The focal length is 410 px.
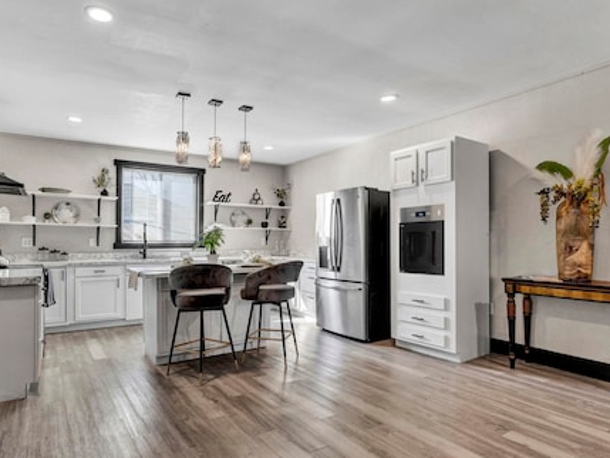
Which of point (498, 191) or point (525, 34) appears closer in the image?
point (525, 34)

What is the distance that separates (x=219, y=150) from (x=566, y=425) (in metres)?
3.36

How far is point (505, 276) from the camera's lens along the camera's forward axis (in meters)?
4.37

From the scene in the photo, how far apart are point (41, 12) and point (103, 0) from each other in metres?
0.46

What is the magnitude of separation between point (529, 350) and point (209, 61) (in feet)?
13.0

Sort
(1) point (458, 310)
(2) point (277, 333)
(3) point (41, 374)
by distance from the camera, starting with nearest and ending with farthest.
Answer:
1. (3) point (41, 374)
2. (1) point (458, 310)
3. (2) point (277, 333)

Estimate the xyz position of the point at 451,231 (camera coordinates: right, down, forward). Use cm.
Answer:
(142, 3, 414)

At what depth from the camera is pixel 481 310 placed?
171 inches

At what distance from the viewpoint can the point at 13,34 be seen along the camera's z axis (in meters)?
2.88

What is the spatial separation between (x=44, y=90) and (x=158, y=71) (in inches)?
51.2

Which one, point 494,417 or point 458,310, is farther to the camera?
point 458,310

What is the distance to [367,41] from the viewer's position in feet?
10.3

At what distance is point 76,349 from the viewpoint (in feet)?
14.2

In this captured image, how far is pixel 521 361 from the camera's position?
13.4ft

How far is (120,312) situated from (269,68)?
3.84m

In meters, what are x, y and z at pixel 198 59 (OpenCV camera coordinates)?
(-0.87, -1.37, 3.34)

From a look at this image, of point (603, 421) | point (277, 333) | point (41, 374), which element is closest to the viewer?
point (603, 421)

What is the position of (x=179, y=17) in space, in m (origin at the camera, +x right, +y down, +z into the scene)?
(-0.83, -1.39, 2.73)

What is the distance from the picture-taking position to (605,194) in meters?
3.67

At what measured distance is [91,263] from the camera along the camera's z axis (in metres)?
5.27

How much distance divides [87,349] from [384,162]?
172 inches

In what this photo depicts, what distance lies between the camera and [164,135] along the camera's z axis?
5592 mm

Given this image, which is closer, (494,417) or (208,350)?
(494,417)
